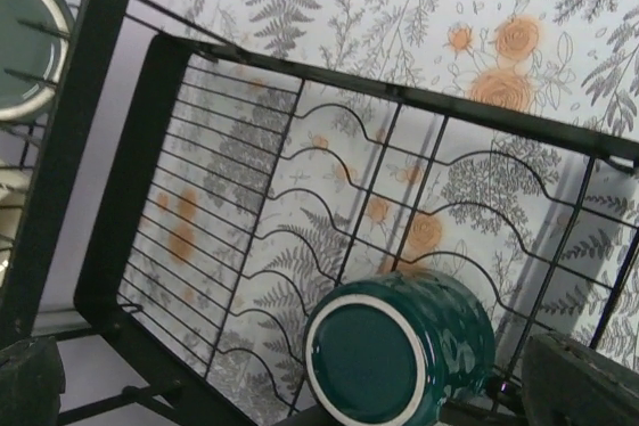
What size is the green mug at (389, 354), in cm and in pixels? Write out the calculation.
Real size ≈ 11.1 cm
Opposite edges: (314, 392), (482, 308)
Size in the image = √((482 - 314)² + (392 - 308)²) = 188 px
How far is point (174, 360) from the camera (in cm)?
45.0
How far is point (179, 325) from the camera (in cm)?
49.2
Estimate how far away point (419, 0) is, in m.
0.38
